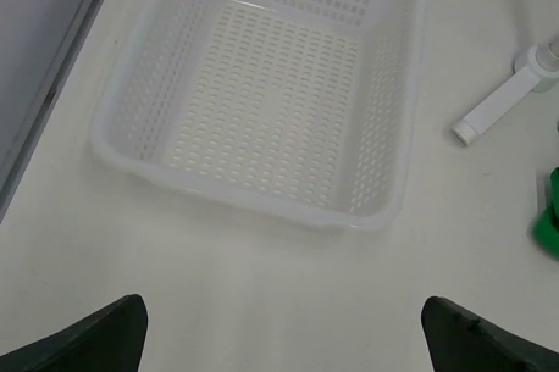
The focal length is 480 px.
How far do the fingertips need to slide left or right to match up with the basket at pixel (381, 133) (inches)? right: 3.3 in
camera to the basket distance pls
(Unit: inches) roughly 18.4 in
